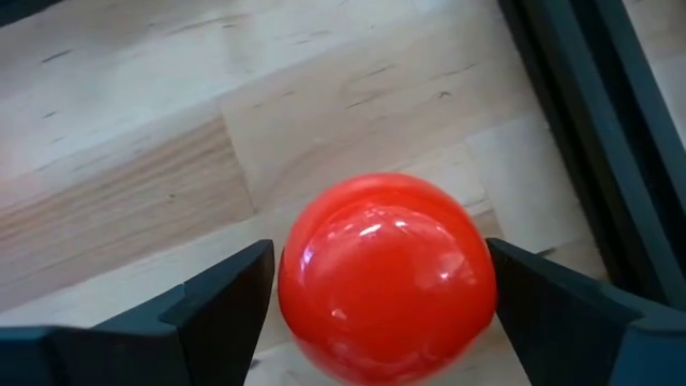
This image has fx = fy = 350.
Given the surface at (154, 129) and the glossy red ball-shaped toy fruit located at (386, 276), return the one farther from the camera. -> surface at (154, 129)
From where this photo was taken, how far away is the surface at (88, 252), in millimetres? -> 123
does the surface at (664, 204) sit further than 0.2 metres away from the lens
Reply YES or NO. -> NO
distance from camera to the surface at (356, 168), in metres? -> 0.117
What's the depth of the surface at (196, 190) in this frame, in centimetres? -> 12.0
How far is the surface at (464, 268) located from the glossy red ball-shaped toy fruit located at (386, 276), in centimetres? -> 1.8
